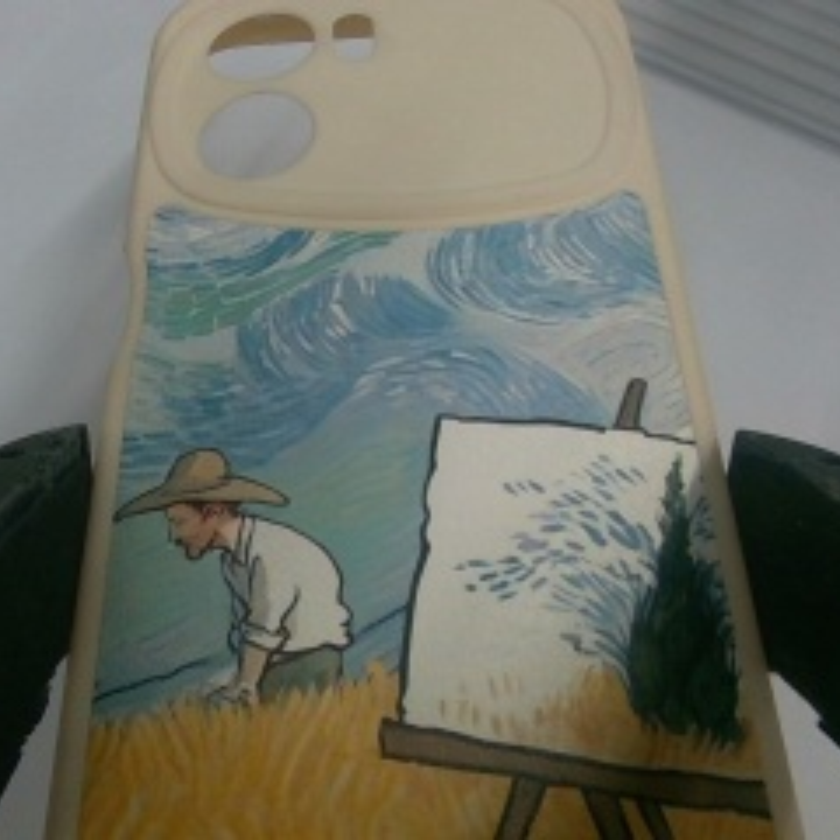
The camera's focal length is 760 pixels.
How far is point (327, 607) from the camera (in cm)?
7.8
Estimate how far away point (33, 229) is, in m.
0.171
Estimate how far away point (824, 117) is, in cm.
19.6
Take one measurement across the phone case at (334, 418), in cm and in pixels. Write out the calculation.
Real size ≈ 7.0 cm
Edges: (106, 418), (708, 418)
Apparent size = 708 − 106 = 602 px
